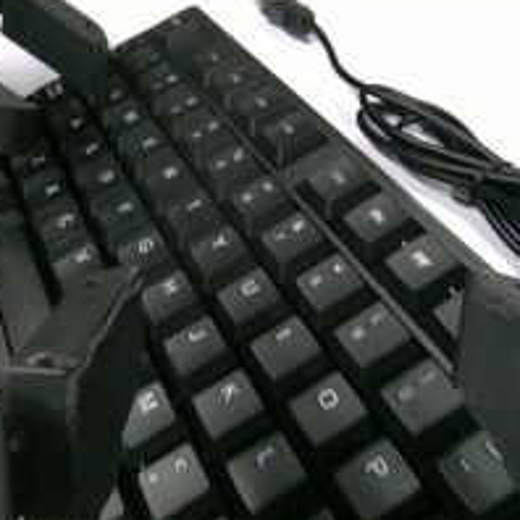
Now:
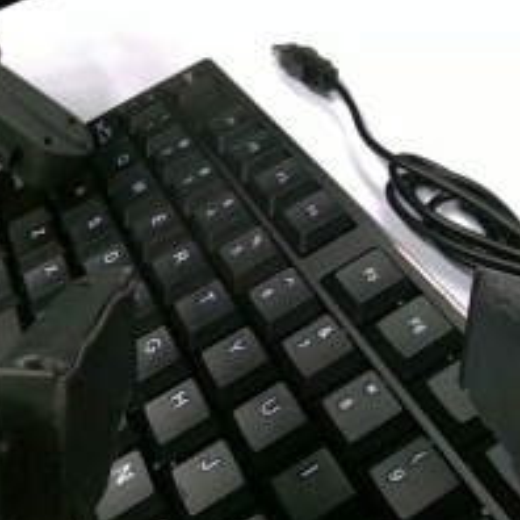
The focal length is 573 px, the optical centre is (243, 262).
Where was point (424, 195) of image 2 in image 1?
[391, 118]
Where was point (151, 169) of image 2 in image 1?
[141, 104]
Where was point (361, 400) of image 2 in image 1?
[330, 279]
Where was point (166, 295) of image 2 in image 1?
[158, 208]
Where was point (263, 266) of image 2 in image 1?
[245, 179]
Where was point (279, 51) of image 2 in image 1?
out of view
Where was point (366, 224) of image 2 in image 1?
[336, 140]
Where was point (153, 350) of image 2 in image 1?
[148, 252]
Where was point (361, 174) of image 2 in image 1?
[334, 105]
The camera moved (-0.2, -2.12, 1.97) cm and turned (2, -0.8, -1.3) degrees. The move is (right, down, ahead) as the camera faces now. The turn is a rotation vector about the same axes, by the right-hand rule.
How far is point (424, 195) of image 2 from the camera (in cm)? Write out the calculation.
In image 1: (391, 118)
Lens distortion: small
With the camera's turn undone = (391, 118) rotated by (-2, 0.8, 1.3) degrees = (401, 142)
Parallax in y = 142 − 195 = -53 px
Pixels from centre = 142 − 262 = -120 px
Depth = (focal length × move down − pixels from centre × move ahead) ÷ parallax = (573 × (-2.12) − (-120) × 1.97) ÷ (-53) = (-1214.76 − (-236.4)) ÷ (-53) = -978.36 ÷ (-53) = 18.5 cm
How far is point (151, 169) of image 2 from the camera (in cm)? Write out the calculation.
In image 1: (141, 104)
Lens distortion: small
With the camera's turn undone = (141, 104) rotated by (-2, 0.8, 1.3) degrees = (153, 124)
Parallax in y = 124 − 169 = -45 px
Pixels from centre = 124 − 262 = -138 px
Depth = (focal length × move down − pixels from centre × move ahead) ÷ parallax = (573 × (-2.12) − (-138) × 1.97) ÷ (-45) = (-1214.76 − (-271.86)) ÷ (-45) = -942.9 ÷ (-45) = 21.0 cm
